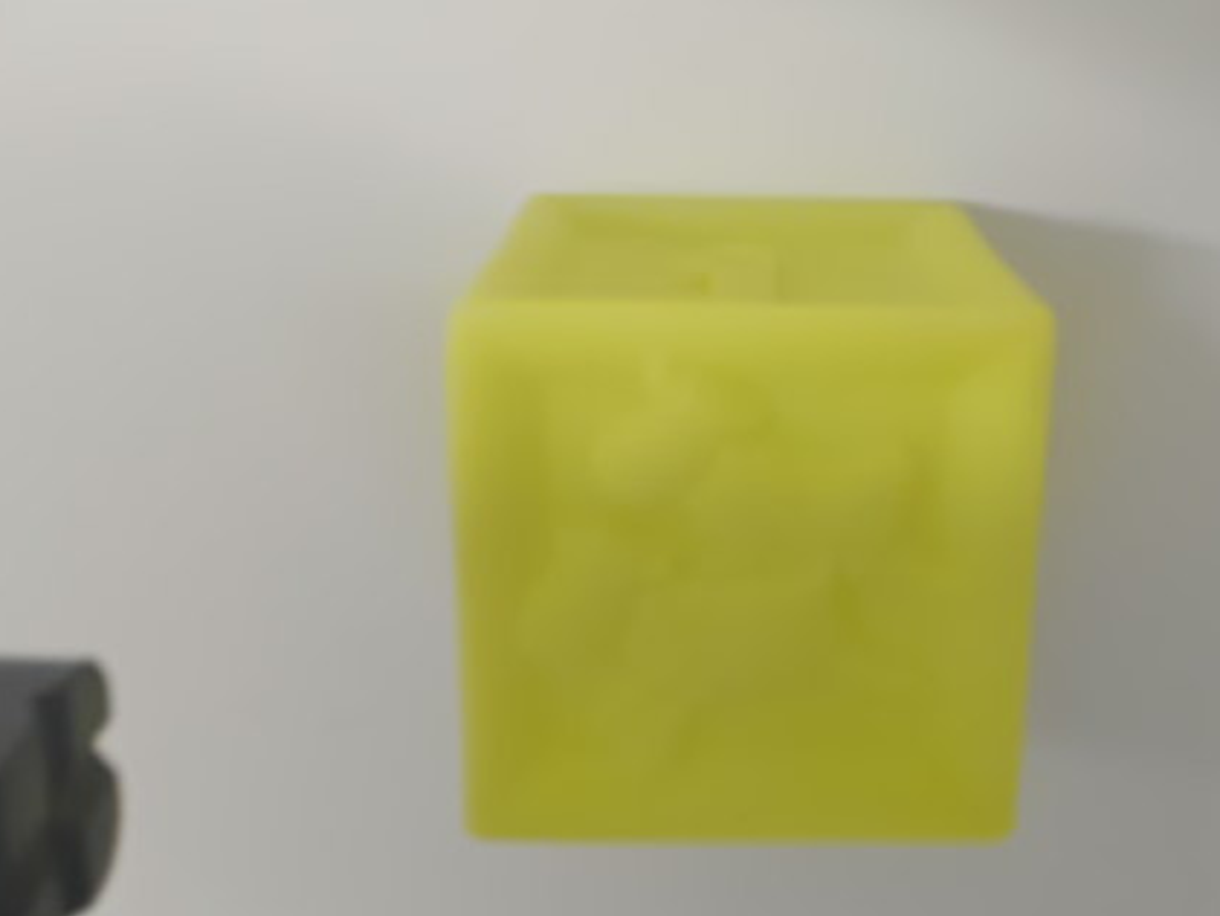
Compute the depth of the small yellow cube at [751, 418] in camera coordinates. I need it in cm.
Around 13.3 centimeters.
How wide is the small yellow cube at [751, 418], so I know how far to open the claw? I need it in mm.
About 54 millimeters.
